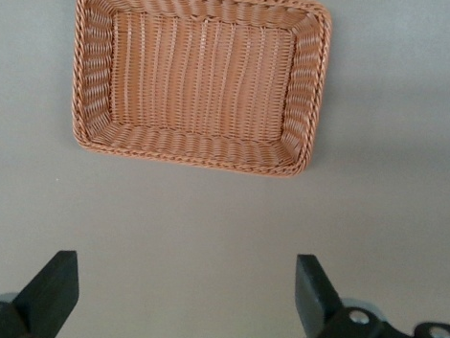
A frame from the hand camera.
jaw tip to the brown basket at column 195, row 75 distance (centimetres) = 43.0
